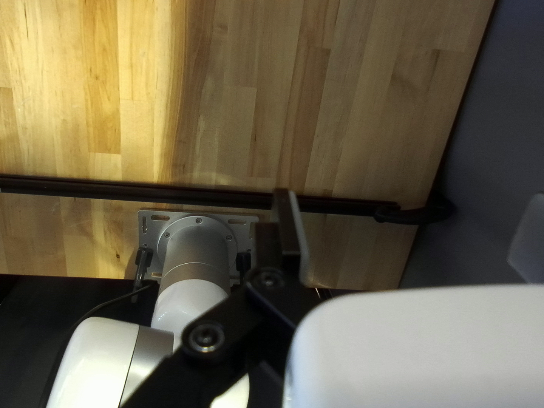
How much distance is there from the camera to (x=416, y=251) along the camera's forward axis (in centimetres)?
69.4

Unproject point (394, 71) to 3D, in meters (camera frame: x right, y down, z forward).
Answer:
(0.168, -0.183, 0.570)

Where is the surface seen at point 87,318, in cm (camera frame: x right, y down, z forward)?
(-17.4, 10.8, 36.2)

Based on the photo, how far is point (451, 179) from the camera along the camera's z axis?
24.49 inches

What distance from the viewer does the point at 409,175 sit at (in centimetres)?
64.2

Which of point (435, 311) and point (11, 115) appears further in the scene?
point (11, 115)

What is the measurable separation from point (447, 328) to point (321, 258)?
0.615 metres

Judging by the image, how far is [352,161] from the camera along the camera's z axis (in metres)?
0.618

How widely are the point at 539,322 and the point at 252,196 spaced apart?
0.537 metres

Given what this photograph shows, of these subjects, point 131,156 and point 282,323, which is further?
point 131,156

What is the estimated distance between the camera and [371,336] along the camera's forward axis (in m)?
0.071

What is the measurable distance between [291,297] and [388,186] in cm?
57.8

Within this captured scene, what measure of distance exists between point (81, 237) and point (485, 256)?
579 millimetres

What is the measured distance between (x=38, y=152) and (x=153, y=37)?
0.230 meters

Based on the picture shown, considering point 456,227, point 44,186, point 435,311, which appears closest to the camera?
point 435,311

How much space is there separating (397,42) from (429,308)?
55.1cm

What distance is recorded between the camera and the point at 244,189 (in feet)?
1.999

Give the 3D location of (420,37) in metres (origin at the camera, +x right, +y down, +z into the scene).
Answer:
(0.197, -0.223, 0.557)

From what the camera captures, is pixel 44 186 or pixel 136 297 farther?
pixel 136 297

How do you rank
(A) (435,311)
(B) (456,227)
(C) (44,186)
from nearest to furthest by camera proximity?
1. (A) (435,311)
2. (C) (44,186)
3. (B) (456,227)

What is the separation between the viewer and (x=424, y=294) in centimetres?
7.9

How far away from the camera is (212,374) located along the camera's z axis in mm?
88

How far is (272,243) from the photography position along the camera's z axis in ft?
0.401
